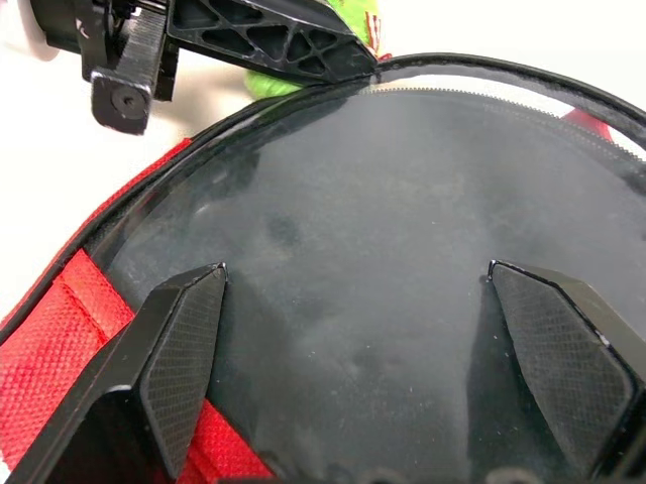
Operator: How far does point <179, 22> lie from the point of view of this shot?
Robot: It's 12.1 cm away.
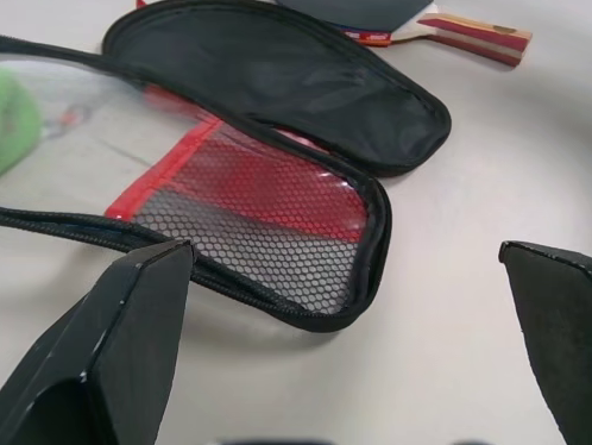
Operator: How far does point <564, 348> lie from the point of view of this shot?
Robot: It's 7.8 cm away.
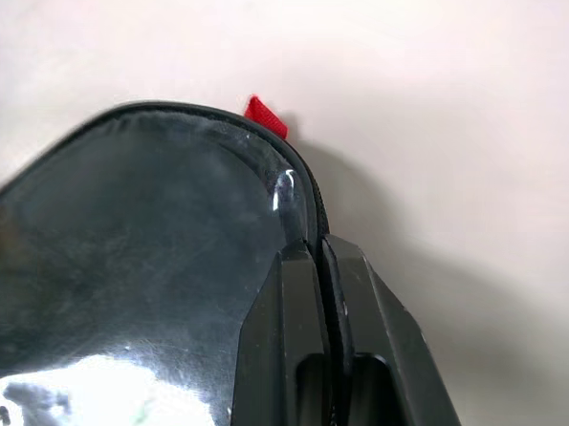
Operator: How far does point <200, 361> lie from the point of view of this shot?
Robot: It's 10.0 cm away.
